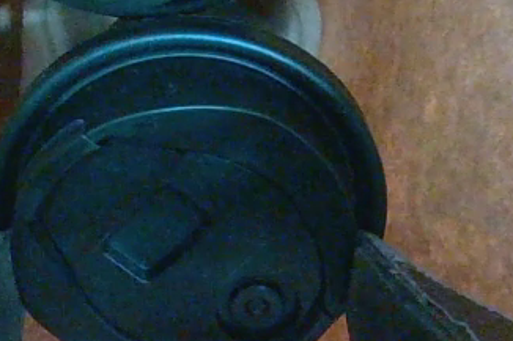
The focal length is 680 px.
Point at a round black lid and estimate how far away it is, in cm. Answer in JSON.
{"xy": [184, 197], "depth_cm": 13.2}
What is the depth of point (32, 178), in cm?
12.7
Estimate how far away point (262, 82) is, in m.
0.132
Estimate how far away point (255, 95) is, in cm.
12.9
